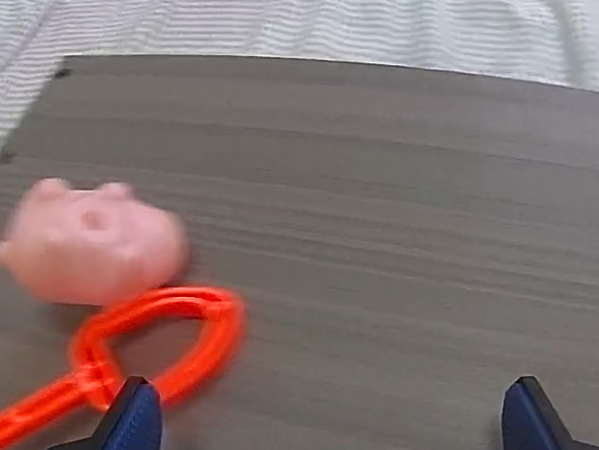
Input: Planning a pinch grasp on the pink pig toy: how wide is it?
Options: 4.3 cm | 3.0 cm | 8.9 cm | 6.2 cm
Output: 3.0 cm
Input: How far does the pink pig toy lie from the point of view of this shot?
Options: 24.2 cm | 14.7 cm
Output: 14.7 cm
